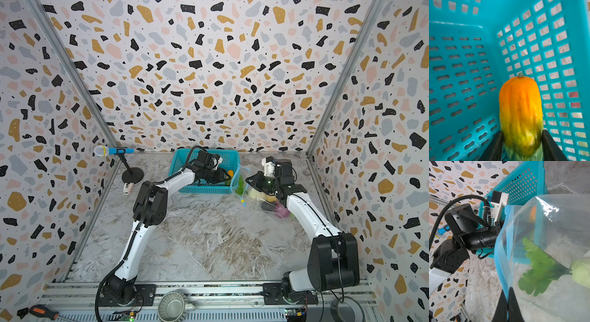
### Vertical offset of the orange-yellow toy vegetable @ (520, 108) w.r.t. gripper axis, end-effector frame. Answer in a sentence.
I'd say 3.4 centimetres up.

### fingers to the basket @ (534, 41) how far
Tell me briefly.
Around 9.7 centimetres, I'd say.

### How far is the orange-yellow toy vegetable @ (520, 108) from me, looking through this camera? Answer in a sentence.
I'd estimate 7.9 centimetres.

